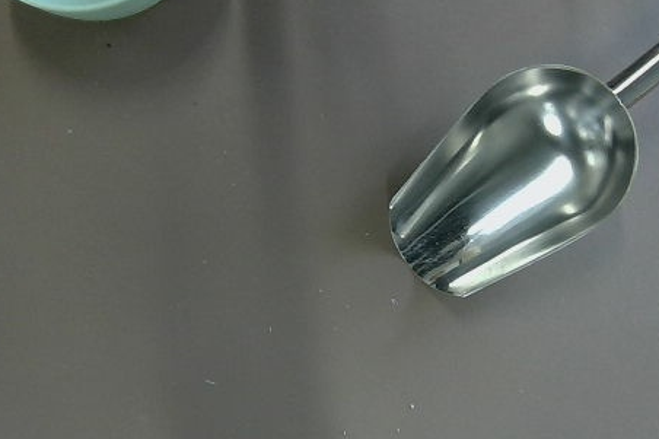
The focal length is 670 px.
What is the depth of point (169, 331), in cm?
40.3
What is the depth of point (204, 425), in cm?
39.9
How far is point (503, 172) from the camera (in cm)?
38.2
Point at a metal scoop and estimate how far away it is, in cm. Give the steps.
Pixel: (519, 183)
Endpoints: (530, 67), (630, 179)
Size in the image = sqrt((630 - 530)**2 + (179 - 67)**2) = 150 px
True size ~ 8.3 cm
Depth = focal length * true size / size in the image = 670 * 8.3 / 150 = 37.1 cm
